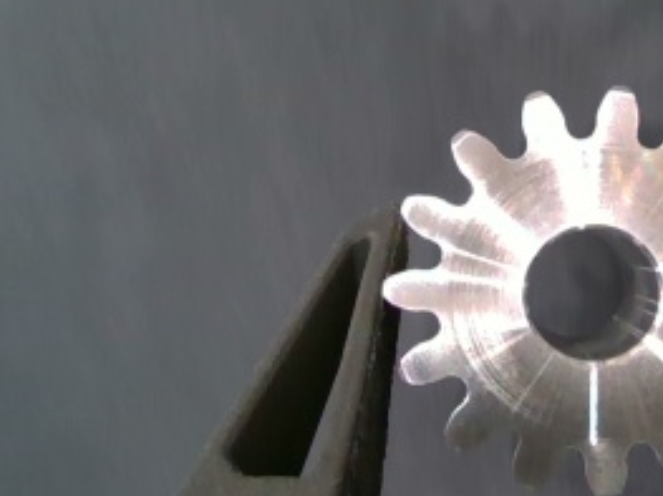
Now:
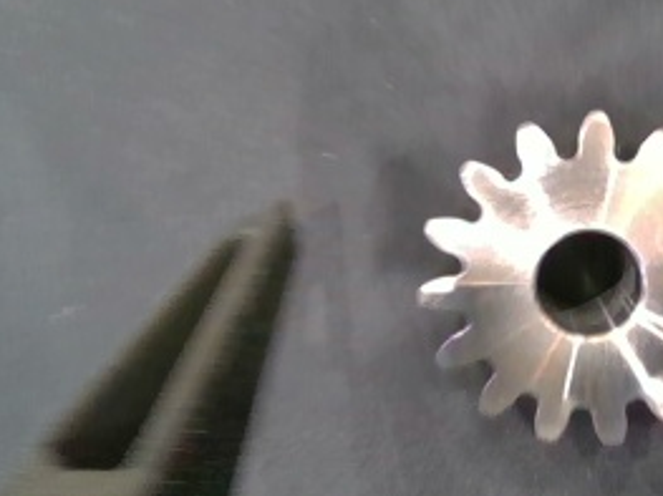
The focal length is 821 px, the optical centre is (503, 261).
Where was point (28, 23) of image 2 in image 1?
[135, 268]
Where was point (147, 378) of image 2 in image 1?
on the gripper
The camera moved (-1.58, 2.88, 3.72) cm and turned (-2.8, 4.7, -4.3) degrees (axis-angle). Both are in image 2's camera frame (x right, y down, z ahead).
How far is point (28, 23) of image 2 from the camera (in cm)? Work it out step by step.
In image 1: (135, 268)
Lens distortion: small
Corrected for the turn = (135, 268) rotated by (2.8, -4.7, 4.3) degrees = (52, 196)
Disparity in y = 196 - 23 = 173 px
Pixels from centre = 196 - 261 = -65 px
Depth = (focal length · move down - pixels from centre · move ahead) / disparity = (821 · 2.88 - (-65) · 3.72) / 173 = (2364.48 - (-241.8)) / 173 = 2606.28 / 173 = 15.1 cm
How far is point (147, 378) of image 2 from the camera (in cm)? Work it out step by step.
In image 1: it moves with the camera, so can't triangulate
Depth by eye ≈ 9.1 cm
